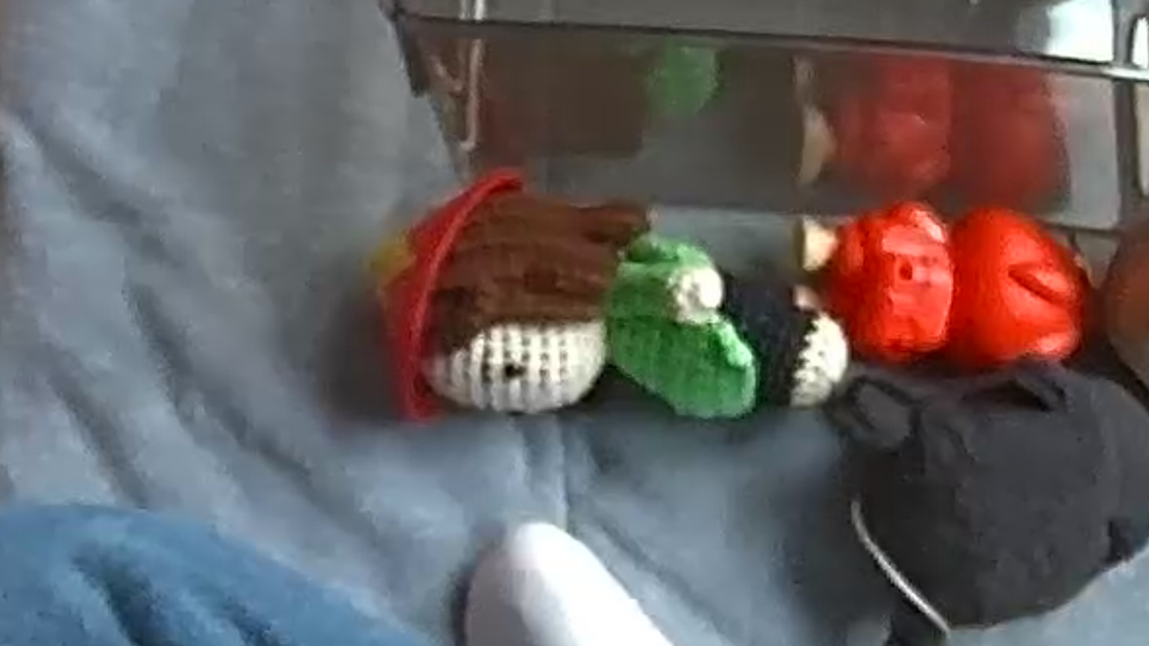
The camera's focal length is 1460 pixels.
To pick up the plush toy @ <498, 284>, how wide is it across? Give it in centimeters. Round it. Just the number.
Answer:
7
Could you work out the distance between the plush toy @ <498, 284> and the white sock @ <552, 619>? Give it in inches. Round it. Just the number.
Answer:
4
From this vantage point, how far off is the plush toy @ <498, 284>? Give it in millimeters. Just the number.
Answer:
401
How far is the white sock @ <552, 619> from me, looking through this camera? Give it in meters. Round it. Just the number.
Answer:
0.42
